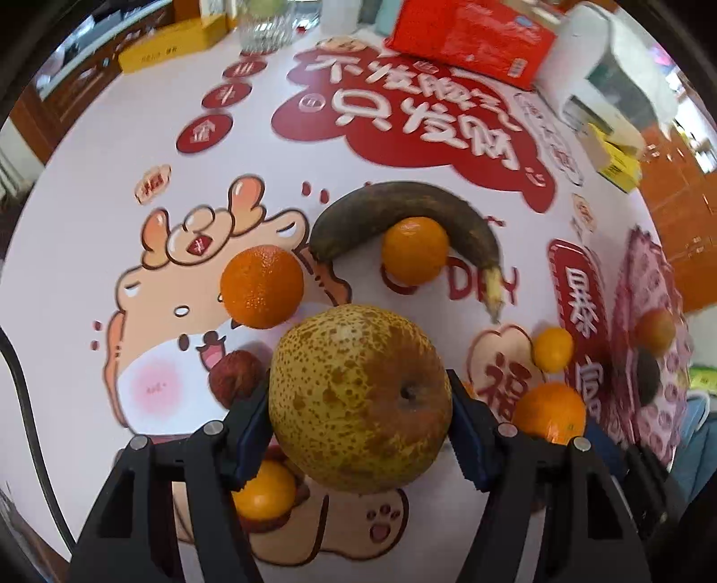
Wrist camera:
1. Find the difference in distance from the camera, pixel (x=221, y=355) versus pixel (x=493, y=442). Use meters. Leave out the unit.
0.078
2. Estimate depth: pixel (x=545, y=161). Use meters. Leave out the unit.
0.259
3. For this image, determine the depth of pixel (x=325, y=525). Use meters. Leave out the unit.
0.128
4. Depth order question: does pixel (x=291, y=141) come after pixel (x=382, y=479) going away from the camera?
Yep
